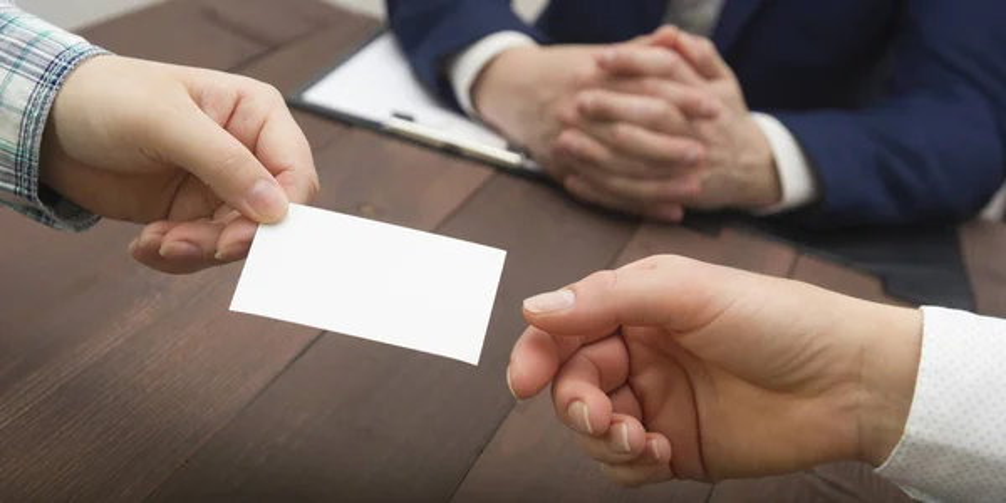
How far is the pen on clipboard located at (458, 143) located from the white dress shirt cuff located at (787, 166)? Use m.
0.175
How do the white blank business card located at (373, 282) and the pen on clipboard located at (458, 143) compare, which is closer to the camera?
white blank business card
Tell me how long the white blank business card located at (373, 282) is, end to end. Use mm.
94
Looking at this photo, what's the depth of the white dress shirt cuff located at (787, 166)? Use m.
0.612
